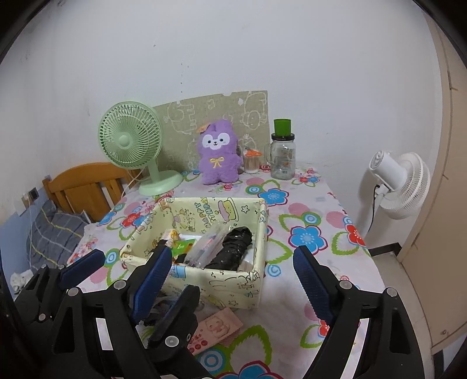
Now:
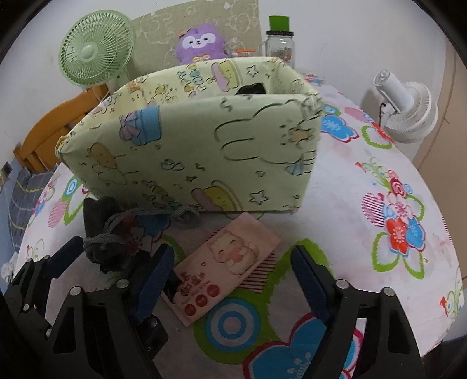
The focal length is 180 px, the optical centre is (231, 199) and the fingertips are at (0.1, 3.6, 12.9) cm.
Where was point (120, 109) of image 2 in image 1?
[156, 225]
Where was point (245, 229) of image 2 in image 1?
[225, 316]
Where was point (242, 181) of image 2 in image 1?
[223, 296]
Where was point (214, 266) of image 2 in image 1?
[206, 332]
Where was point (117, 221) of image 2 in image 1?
[157, 302]
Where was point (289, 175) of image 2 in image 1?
[246, 296]
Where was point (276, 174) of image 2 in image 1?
[240, 296]
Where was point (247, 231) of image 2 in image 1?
[226, 317]
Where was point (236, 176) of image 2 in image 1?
[220, 295]
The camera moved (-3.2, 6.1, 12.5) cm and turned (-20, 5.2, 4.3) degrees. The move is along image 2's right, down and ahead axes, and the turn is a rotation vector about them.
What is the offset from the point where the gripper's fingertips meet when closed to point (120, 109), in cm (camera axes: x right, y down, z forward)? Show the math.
Same point in image 1: (156, 225)
Lens distortion: too large to triangulate
Depth by eye: about 16.6 cm
Right of the camera: about -13.4 cm
Down from the camera: about -10.9 cm
From the fingertips = (right, down, depth) - fingertips = (-13.4, -10.9, 16.6) - (0.1, 3.6, 12.9) = (-13.5, -14.5, 3.7) cm
Between the fingers? no
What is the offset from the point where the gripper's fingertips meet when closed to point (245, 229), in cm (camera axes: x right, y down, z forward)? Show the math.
Same point in image 1: (225, 316)
Lens distortion: large, but it mostly cancels out here
Corrected for the turn = (225, 316) rotated by (20, -5.2, -4.3) degrees = (216, 242)
Parallax in x = 216 - 245 = -29 px
Pixels from centre = 216 - 231 = -15 px
Depth = (focal length * move right - pixels from centre * move ahead) / parallax = (180 * (-3.2) - (-15) * 12.5) / (-29) = (-576 - (-187.5)) / (-29) = -388.5 / (-29) = 13.4 cm
Right of the camera = (x - centre x) * depth / focal length = (245 - 231) * 13.4 / 180 = 1.0 cm
Down from the camera = (y - centre y) * depth / focal length = (229 - 199) * 13.4 / 180 = 2.2 cm
From the fingertips = (right, down, depth) - fingertips = (1.0, 2.2, 13.4) - (0.1, 3.6, 12.9) = (0.9, -1.4, 0.5) cm
Between the fingers? maybe
